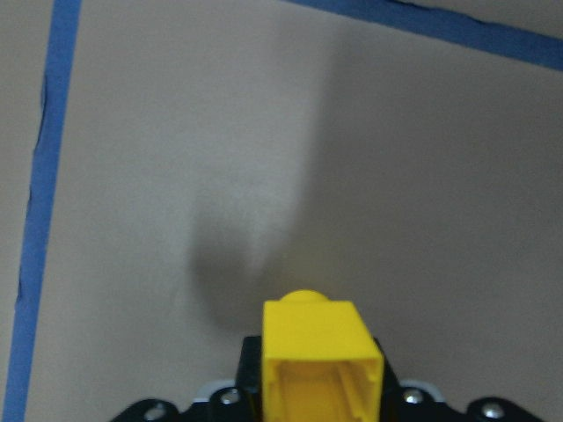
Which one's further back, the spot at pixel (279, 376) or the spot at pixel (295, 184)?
the spot at pixel (295, 184)

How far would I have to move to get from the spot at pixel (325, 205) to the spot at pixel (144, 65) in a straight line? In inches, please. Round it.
approximately 3 inches

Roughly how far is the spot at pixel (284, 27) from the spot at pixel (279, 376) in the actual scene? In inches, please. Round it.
approximately 5 inches

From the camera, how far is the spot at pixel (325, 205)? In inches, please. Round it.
approximately 6 inches

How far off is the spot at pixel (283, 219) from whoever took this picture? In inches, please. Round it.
approximately 6 inches

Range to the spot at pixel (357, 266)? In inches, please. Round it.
approximately 6 inches

